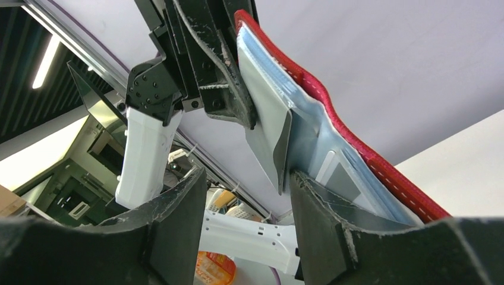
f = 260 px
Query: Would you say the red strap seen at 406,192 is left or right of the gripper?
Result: right
